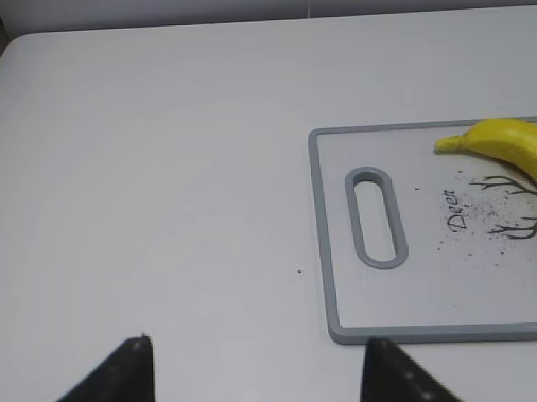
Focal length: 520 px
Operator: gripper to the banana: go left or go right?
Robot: Looks like right.
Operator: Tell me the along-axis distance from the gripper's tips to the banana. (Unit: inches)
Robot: About 13.2 in along the axis.
